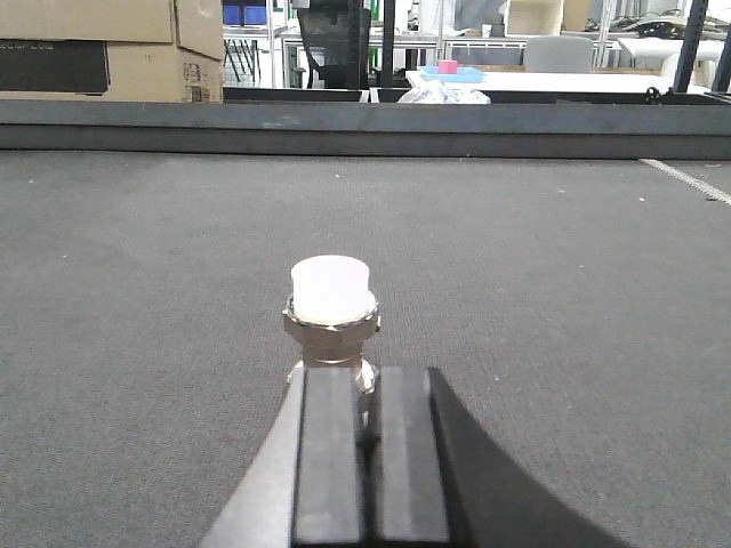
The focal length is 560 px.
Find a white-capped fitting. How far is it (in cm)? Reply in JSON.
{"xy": [331, 296], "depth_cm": 26.7}
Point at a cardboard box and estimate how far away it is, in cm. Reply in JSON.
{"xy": [87, 50], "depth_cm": 85.0}
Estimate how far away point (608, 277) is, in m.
0.511
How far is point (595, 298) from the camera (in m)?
0.473
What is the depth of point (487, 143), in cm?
91.7
